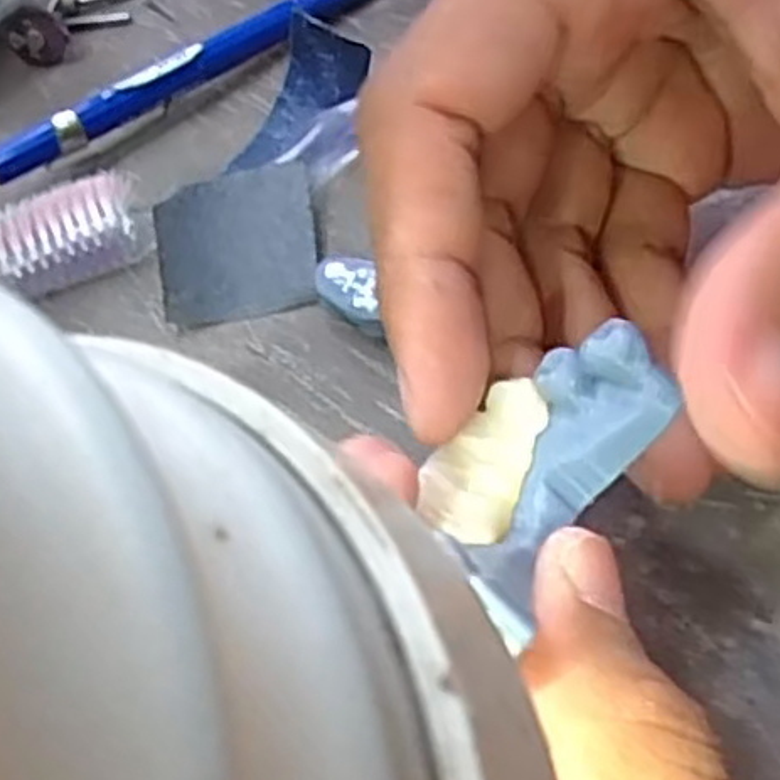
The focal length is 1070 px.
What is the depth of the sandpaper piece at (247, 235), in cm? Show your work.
Endpoints: (157, 258), (318, 232)
True size ≈ 3.4 cm
Size in pixels = √((318 - 157)² + (258 - 232)²) = 163 px
Depth = focal length · true size / size in pixels = 1070 · 3.4 / 163 = 22.3 cm
